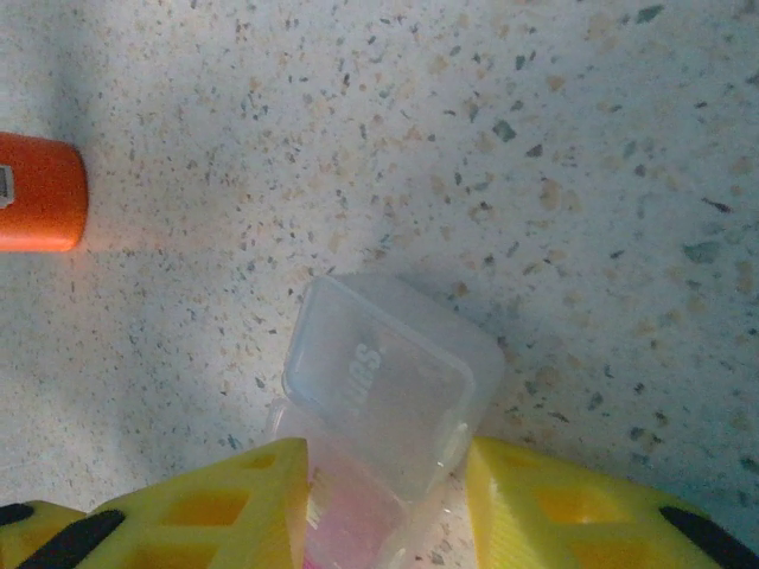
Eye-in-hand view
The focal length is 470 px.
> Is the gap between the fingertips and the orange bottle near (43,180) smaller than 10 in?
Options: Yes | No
Yes
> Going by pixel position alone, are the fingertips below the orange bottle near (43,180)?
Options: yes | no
yes
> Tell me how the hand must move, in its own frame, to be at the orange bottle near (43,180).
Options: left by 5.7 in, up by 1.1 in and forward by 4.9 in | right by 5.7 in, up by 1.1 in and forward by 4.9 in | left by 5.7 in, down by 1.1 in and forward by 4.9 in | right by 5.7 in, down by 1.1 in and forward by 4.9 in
left by 5.7 in, up by 1.1 in and forward by 4.9 in
